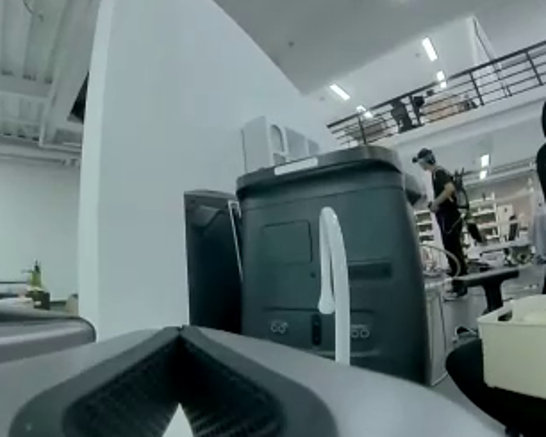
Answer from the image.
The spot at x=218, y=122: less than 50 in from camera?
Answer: no
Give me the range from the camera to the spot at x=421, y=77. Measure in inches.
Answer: It's 218.5 in away.
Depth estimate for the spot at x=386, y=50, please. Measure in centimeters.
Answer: It's about 569.0 cm away.
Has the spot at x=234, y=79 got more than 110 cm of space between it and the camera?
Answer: yes
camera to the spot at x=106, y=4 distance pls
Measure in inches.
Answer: Around 23.7 in.
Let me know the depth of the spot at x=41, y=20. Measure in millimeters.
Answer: About 1233 mm from the camera.
